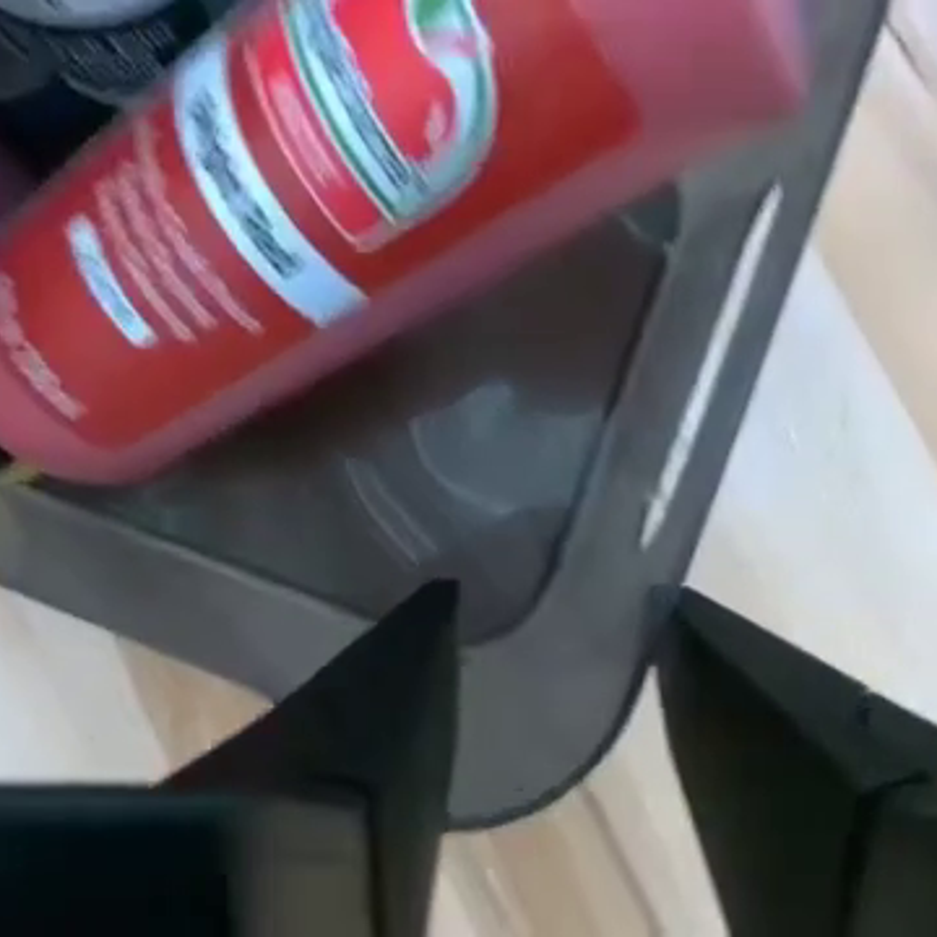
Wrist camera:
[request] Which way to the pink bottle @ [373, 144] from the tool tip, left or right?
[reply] left
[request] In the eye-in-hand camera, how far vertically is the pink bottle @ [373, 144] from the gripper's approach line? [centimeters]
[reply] 5.7 up
